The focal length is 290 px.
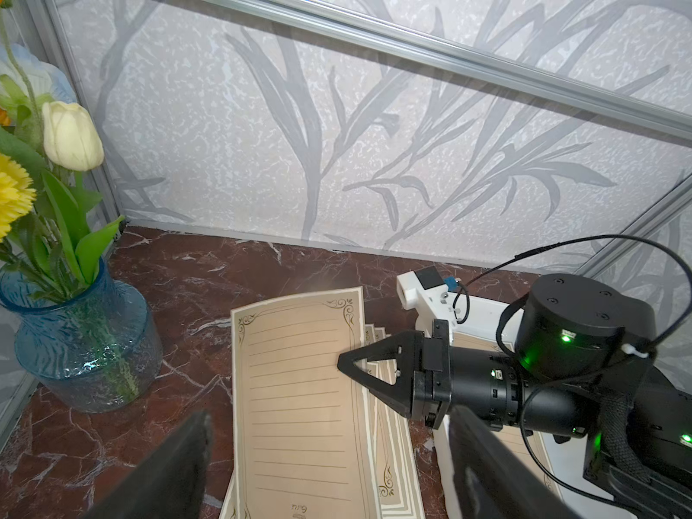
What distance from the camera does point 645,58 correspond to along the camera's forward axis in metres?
0.505

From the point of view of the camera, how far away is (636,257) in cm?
78.8

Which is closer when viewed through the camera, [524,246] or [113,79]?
[113,79]

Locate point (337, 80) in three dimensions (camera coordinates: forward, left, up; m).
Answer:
(0.461, 0.016, 0.267)

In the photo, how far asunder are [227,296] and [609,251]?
3.200 ft

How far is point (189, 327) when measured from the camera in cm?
45.7

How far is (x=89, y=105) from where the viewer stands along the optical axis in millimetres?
427

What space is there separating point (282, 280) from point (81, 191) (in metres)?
0.359

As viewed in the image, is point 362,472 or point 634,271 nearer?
point 362,472

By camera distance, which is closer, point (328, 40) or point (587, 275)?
point (328, 40)

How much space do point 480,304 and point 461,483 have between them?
0.540 metres

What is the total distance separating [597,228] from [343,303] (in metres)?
0.800

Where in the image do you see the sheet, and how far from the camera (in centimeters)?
(298, 404), 28.2 centimeters

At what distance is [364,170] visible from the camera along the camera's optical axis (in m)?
0.581

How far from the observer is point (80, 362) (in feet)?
0.935

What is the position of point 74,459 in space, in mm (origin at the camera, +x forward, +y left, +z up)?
(321, 318, -219)

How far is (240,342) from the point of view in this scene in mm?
303

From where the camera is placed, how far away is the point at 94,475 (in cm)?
31.9
